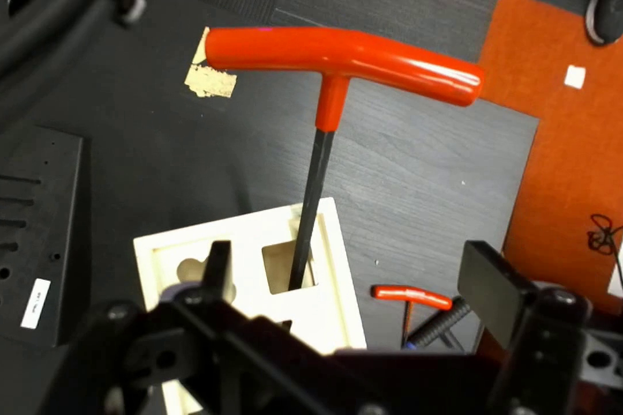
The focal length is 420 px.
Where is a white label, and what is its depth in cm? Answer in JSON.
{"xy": [36, 303], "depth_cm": 36.9}
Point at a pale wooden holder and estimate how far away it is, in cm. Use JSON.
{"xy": [248, 248], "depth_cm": 29.2}
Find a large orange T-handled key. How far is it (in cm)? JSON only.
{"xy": [343, 52], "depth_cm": 18.6}
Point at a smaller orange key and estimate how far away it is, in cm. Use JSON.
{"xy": [412, 295], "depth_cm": 41.7}
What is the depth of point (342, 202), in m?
0.429
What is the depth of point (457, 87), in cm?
18.6
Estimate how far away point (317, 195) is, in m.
0.257
